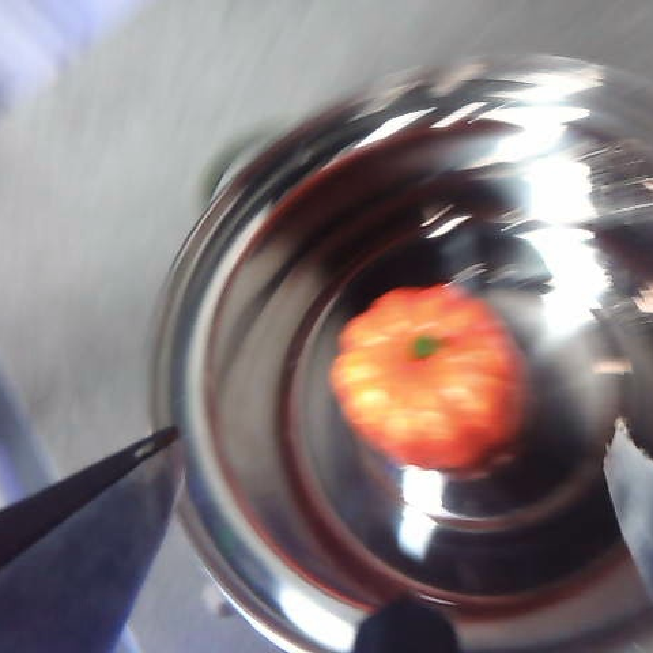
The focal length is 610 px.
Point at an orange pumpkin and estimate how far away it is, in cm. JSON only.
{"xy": [426, 374], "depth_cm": 24.1}
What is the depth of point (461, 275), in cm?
32.9
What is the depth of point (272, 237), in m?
0.28
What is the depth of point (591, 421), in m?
0.29
